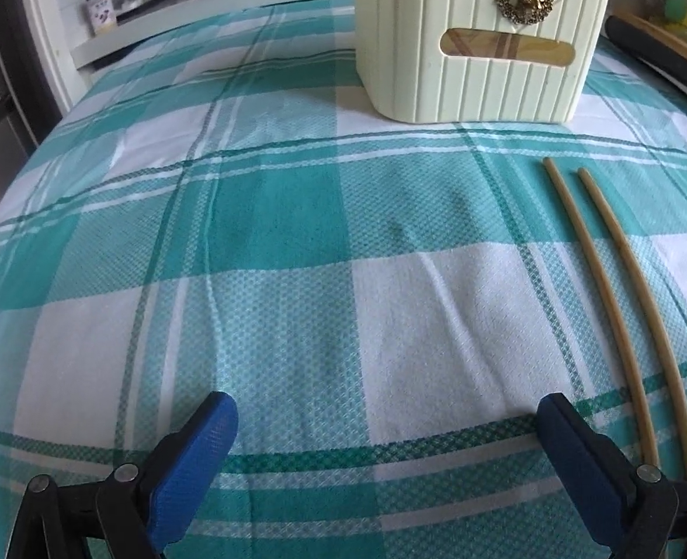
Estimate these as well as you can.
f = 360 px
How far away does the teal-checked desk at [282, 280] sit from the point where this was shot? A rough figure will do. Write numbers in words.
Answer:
fourteen centimetres
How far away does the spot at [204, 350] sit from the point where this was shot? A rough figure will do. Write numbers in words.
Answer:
thirteen centimetres
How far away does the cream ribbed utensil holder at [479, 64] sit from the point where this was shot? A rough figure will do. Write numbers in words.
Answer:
eighteen centimetres
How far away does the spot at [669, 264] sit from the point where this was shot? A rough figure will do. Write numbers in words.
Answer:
thirteen centimetres
